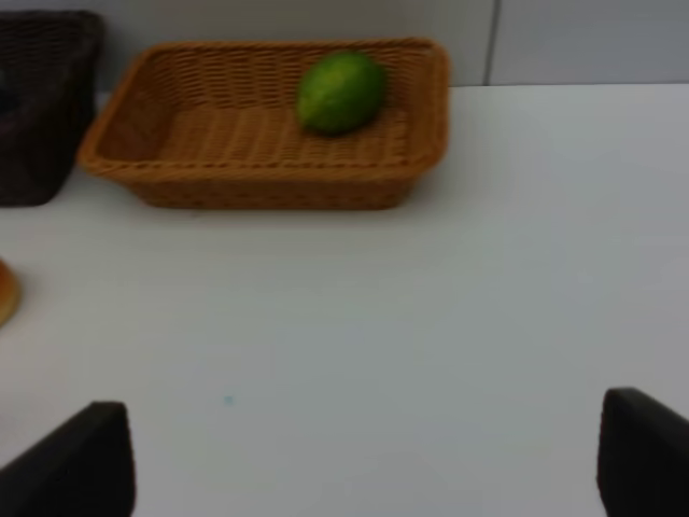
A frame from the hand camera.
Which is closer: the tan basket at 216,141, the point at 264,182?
the point at 264,182
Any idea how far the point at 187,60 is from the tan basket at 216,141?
8.9 centimeters
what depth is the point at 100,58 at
68.2 centimeters
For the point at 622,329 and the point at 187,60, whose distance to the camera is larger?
the point at 187,60
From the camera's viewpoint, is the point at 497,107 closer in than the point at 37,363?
nope
